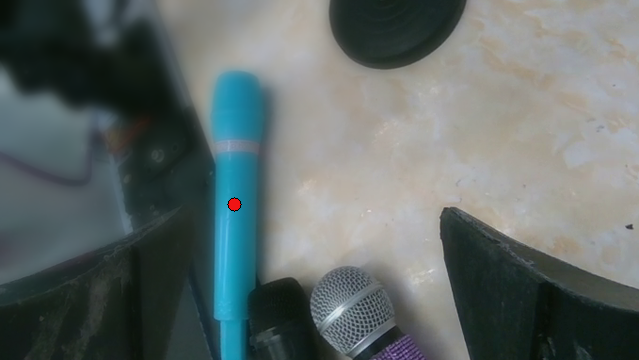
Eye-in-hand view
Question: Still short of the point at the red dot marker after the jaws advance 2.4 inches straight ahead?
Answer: Yes

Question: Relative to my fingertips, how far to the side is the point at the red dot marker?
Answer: 2.7 inches to the left

